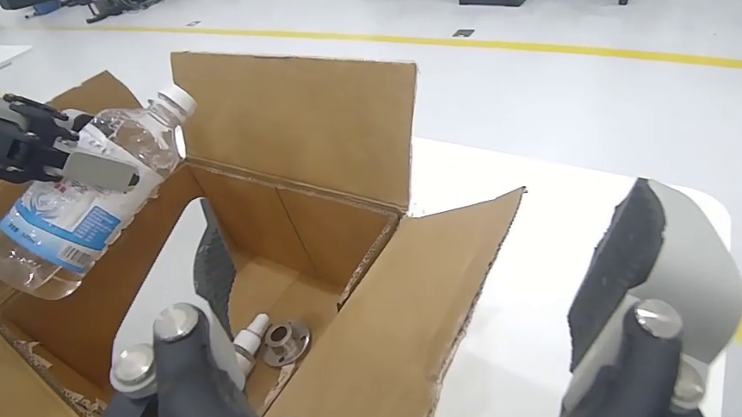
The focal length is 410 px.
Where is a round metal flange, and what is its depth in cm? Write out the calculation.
Pixel: (288, 341)
Endpoints: (287, 321), (287, 365)
Span in pixels = 365 - 321 = 44 px
True span ≈ 4.4 cm
Depth = focal length × true span / span in pixels = 410 × 4.4 / 44 = 41.0 cm
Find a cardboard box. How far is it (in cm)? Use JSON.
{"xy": [296, 148], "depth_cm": 38.9}
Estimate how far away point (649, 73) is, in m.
1.829
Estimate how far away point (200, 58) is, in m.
0.421
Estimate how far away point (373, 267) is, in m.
0.307
